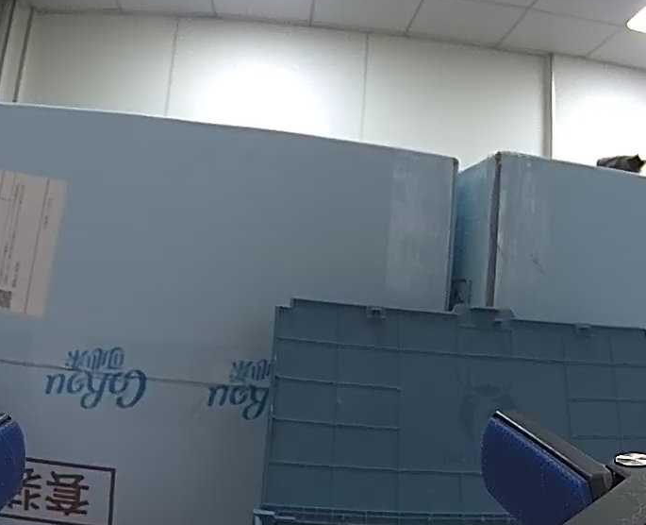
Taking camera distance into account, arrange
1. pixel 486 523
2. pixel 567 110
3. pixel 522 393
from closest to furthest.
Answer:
pixel 486 523 < pixel 522 393 < pixel 567 110

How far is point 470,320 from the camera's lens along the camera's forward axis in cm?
33.7

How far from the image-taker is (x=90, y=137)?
355mm

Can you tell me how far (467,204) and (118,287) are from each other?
0.20 metres

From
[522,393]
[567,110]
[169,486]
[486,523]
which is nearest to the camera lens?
[486,523]

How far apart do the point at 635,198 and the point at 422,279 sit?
13.9 cm

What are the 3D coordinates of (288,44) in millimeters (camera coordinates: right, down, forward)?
(-199, -1318, 4143)

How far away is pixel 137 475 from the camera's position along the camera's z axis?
1.160ft

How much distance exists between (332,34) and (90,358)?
13.392ft

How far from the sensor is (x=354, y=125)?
4105 millimetres

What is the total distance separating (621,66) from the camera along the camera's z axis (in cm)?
418.6

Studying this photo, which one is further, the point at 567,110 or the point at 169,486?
the point at 567,110

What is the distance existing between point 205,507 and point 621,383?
227 millimetres

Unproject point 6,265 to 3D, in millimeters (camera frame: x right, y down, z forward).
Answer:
(-165, 2, 343)

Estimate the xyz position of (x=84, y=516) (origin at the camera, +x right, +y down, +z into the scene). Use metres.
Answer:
(-0.126, 0.137, 0.346)

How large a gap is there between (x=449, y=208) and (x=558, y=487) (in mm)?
291

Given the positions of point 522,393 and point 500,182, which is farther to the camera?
point 500,182

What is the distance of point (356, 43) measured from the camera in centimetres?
416.8

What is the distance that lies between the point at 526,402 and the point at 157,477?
7.61 inches

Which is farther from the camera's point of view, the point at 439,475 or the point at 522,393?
the point at 522,393

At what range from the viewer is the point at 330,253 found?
14.88 inches

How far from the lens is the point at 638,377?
33.6 centimetres

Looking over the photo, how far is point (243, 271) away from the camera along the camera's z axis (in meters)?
0.37
